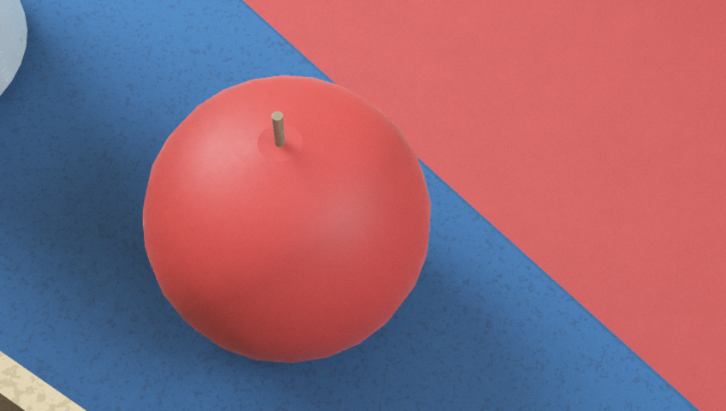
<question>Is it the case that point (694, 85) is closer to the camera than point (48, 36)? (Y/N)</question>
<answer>N</answer>
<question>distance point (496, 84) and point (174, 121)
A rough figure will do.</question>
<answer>~1.2 m</answer>
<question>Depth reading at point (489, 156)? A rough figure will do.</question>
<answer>Estimated at 1.4 m.</answer>
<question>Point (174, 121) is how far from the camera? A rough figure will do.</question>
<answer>The camera is 0.3 m from point (174, 121).</answer>
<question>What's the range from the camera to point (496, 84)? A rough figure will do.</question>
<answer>That's 1.5 m.</answer>
